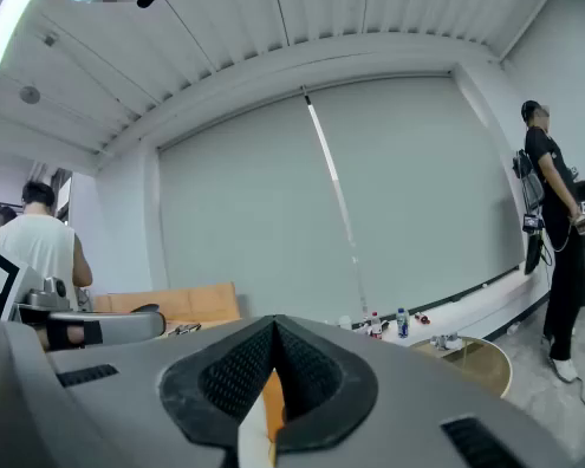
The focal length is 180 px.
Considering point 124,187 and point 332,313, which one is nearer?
point 332,313

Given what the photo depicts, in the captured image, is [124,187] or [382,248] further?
[124,187]

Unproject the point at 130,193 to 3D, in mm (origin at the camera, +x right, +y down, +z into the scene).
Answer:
(-1728, -436, 1449)

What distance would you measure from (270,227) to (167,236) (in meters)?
1.117

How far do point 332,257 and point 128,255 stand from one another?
1.987m

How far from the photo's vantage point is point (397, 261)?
1.281 metres

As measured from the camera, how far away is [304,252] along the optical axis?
4.539 feet

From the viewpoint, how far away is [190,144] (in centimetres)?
160.7

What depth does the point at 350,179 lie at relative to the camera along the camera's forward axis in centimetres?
136.7

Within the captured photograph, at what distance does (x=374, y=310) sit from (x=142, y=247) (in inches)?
83.63

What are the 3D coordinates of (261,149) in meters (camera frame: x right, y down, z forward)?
(-0.266, -0.757, 1.484)

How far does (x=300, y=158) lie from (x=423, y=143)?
3.620 feet

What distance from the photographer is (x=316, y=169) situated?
1409 millimetres

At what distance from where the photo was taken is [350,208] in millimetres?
1356

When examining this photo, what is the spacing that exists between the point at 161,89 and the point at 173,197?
3.965 ft

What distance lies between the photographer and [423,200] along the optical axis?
4.184 feet

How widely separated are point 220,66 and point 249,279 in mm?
2046

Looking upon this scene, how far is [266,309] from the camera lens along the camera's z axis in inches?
55.05

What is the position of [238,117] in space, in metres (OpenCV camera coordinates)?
(-0.527, -1.173, 1.543)

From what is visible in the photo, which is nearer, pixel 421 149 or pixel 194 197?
pixel 421 149

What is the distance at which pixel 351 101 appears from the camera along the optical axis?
1398 millimetres
